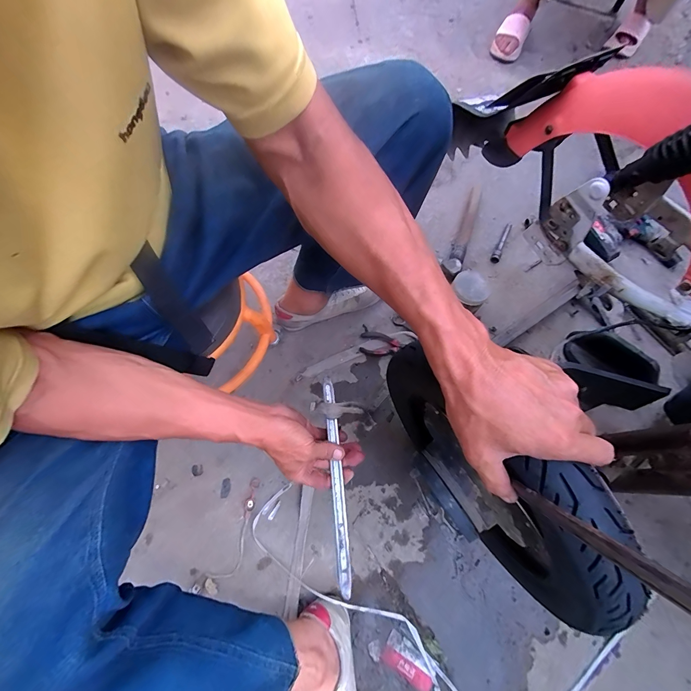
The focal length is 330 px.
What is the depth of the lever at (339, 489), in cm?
47.0
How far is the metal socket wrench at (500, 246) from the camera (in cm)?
87.1
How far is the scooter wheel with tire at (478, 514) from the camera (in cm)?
39.9
